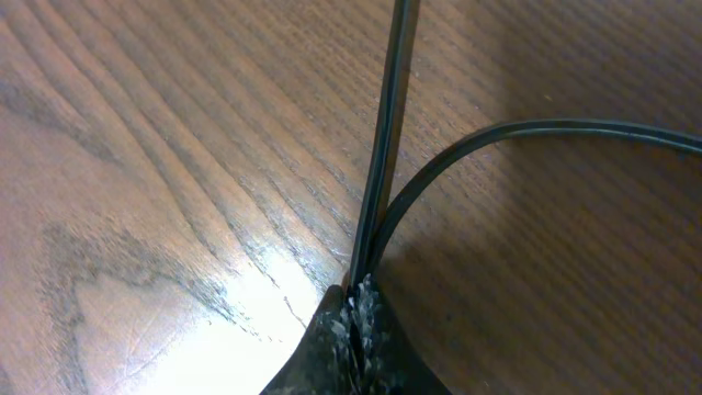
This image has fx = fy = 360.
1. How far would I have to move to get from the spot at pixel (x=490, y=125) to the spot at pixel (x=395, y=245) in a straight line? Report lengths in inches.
~1.7 in.
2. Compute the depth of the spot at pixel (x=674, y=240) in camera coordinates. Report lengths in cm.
~8.9 cm.
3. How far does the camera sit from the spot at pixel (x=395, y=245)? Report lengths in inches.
~3.8 in.
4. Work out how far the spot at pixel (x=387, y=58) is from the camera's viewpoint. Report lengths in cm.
~10.3 cm.
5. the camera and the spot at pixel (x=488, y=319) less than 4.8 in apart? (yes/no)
Yes.
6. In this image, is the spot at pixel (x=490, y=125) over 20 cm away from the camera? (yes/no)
No.
